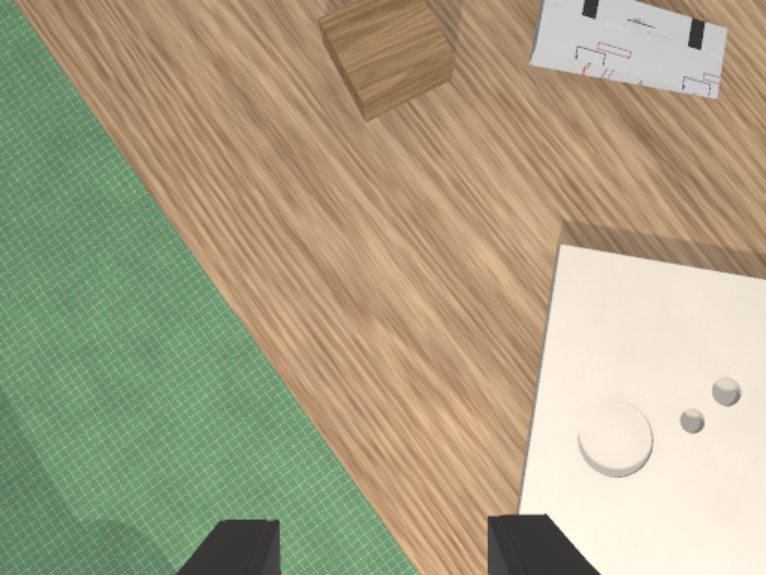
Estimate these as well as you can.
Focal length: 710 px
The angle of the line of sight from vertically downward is 8°.
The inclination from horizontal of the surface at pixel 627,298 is 0°.
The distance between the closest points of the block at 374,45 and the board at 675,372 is 11.5 cm.
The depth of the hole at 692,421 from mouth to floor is 0.6 cm.
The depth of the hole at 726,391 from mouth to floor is 0.6 cm.
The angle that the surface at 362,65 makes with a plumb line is 90°.
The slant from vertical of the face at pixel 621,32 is 79°.
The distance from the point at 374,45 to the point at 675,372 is 24.0 cm.
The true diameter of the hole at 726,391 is 1.6 cm.
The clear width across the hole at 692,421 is 1.3 cm.
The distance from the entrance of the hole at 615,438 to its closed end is 0.3 cm.
